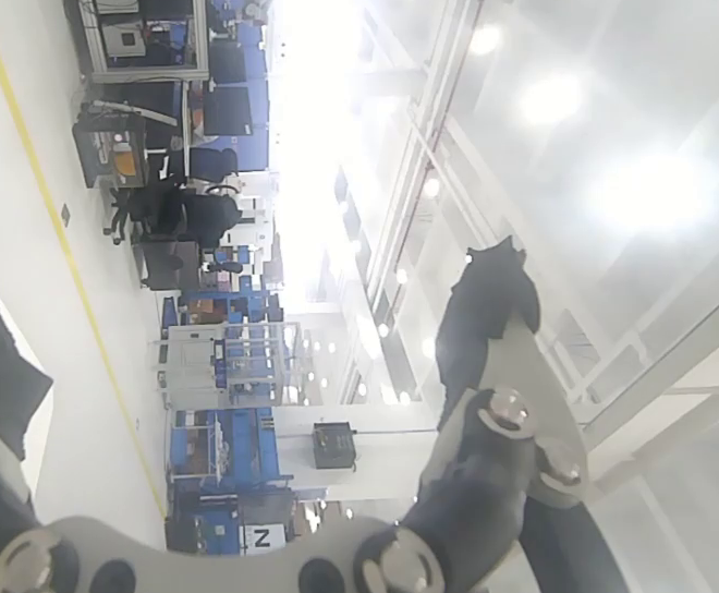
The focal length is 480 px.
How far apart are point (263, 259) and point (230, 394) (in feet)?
5.948

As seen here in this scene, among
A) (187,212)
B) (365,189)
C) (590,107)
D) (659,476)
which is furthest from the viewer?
(365,189)

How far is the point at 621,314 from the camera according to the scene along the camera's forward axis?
509.8 centimetres

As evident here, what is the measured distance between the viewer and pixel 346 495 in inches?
280.19

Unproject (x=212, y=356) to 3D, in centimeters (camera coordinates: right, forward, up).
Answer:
(-191.7, 608.0, -76.6)

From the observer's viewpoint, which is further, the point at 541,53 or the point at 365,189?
the point at 365,189

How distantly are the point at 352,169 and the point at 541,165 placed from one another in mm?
2387

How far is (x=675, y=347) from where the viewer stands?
468.7 centimetres

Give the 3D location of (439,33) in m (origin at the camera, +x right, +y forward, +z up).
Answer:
(0.854, 5.688, 3.047)

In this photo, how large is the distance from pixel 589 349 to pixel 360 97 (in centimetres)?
377.2

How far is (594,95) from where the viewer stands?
4.631 m

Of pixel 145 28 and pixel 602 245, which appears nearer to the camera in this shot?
pixel 145 28

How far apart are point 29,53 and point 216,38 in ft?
4.701

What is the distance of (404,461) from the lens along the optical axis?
24.364 feet

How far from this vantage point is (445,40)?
5678 mm

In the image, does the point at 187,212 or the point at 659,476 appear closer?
the point at 187,212

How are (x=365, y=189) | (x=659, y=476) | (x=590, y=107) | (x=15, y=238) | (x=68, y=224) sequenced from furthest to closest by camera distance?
(x=365, y=189), (x=659, y=476), (x=590, y=107), (x=68, y=224), (x=15, y=238)

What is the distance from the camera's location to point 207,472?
20.593 ft

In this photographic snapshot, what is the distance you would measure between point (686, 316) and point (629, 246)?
0.649 metres

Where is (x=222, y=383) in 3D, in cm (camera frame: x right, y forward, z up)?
(-181.5, 620.3, -110.7)

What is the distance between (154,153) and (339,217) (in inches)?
141.24

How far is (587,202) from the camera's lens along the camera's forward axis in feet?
16.425

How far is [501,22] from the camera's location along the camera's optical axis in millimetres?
5285
